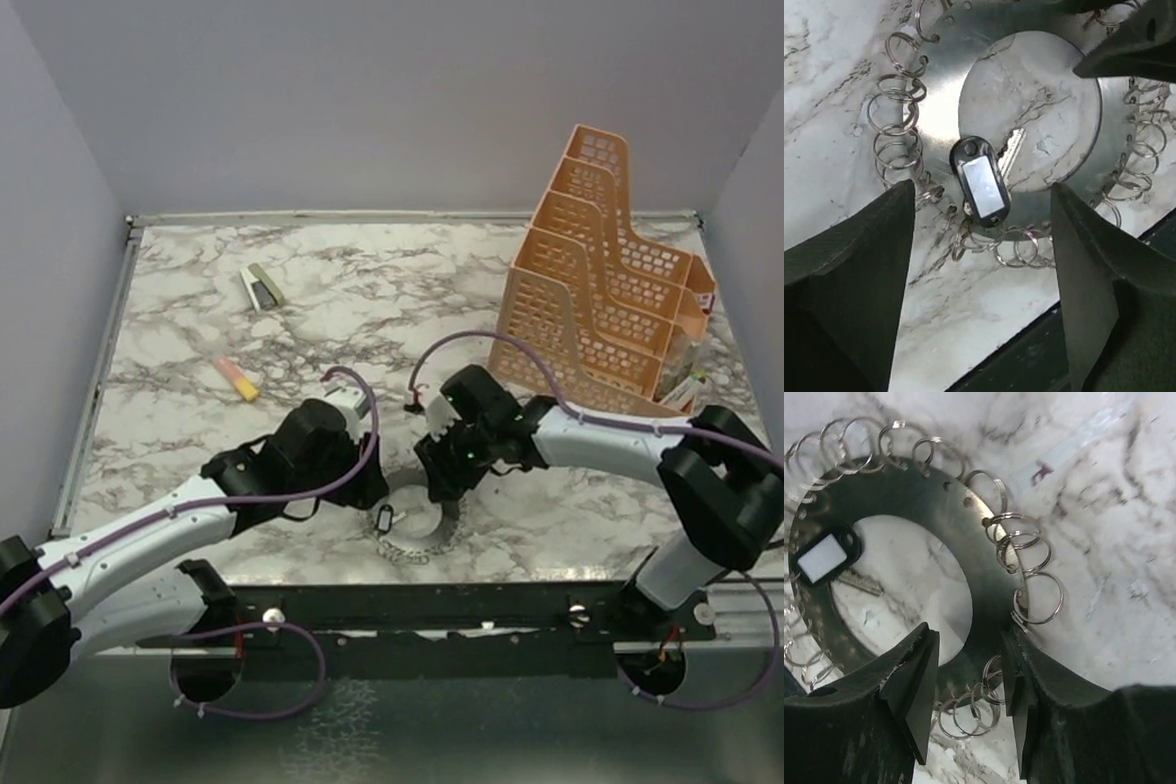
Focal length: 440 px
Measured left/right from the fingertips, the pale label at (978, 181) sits 0.2 in left.
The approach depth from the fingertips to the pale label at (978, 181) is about 1.8 in.
